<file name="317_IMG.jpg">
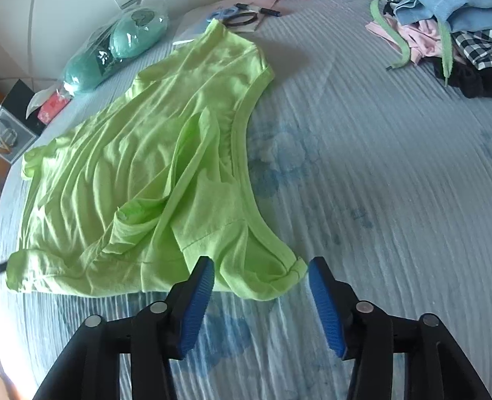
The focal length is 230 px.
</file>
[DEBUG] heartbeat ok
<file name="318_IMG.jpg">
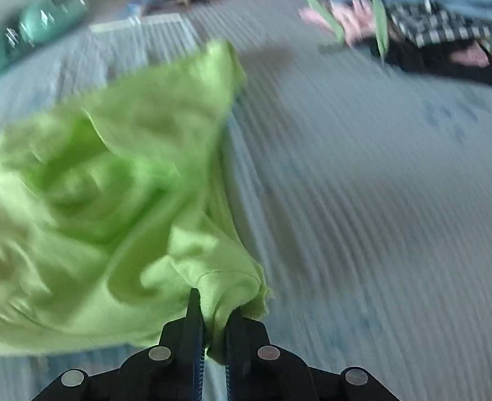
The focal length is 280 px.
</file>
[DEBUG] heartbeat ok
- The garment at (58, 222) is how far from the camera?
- The depth is 16.6 cm.
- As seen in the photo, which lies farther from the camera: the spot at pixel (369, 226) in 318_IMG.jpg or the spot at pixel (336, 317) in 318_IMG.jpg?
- The spot at pixel (369, 226) in 318_IMG.jpg lies farther out.
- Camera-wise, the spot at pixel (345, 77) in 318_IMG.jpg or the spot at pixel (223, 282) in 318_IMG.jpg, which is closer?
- The spot at pixel (223, 282) in 318_IMG.jpg is closest.
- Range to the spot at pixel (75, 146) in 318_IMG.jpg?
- Its depth is about 20.1 cm.
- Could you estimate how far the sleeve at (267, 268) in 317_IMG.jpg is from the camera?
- About 15.3 cm.
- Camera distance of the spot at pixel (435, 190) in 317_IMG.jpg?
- Roughly 14.4 cm.
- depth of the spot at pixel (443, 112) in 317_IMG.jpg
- Approximately 16.3 cm.
